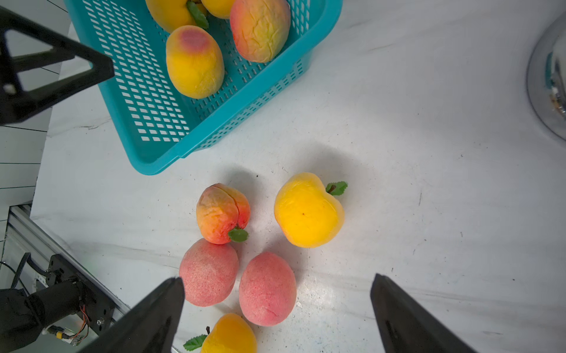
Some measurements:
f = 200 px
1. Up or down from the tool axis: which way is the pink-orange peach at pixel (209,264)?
down
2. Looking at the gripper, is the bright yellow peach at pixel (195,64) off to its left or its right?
left
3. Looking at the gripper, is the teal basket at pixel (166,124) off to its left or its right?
left
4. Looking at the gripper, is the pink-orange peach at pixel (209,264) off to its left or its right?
left
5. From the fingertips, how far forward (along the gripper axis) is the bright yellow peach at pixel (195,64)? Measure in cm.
21.2 cm
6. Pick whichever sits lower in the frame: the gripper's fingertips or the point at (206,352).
the point at (206,352)
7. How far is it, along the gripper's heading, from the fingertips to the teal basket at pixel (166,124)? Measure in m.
0.217 m
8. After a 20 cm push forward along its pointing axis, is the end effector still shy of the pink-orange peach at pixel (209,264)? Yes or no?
no
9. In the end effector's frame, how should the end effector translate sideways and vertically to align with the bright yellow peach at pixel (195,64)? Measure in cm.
left by 10.1 cm and up by 9.4 cm
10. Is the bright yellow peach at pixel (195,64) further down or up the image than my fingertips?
up
